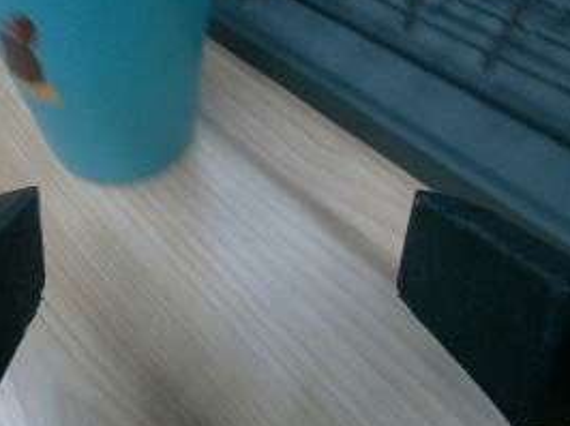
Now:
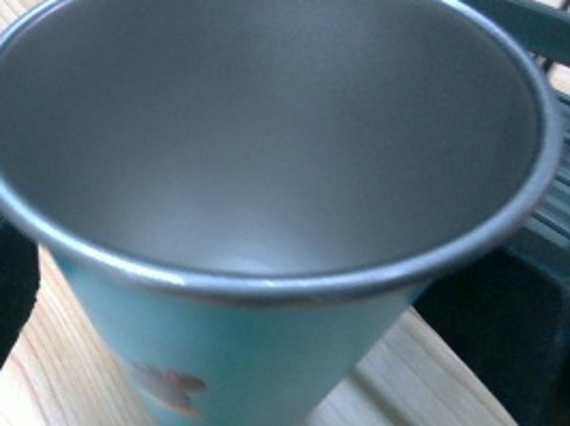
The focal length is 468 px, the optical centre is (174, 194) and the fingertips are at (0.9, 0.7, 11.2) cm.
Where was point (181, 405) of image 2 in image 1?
[37, 79]
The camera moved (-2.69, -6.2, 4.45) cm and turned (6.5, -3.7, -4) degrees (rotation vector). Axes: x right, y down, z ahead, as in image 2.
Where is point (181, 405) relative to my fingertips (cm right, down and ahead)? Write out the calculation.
Match in image 1: (37, 79)
Lens distortion: small
Without the rotation = (37, 79) rotated by (-6.5, 3.7, 4) degrees = (78, 128)
Disparity in y = 128 - 405 = -277 px
Pixels from centre = 128 - 194 = -66 px
Depth = (focal length · move down - pixels from centre · move ahead) / disparity = (468 · (-6.2) - (-66) · 4.45) / (-277) = (-2901.6 - (-293.7)) / (-277) = -2607.9 / (-277) = 9.4 cm
Right of the camera = (x - centre x) · depth / focal length = (181 - 174) · 9.4 / 468 = 0.1 cm
Down from the camera = (y - centre y) · depth / focal length = (405 - 194) · 9.4 / 468 = 4.2 cm
Offset = (right, down, depth) - fingertips = (0.1, 4.2, 9.4) - (0.9, 0.7, 11.2) = (-0.8, 3.5, -1.8) cm
Between the fingers? no
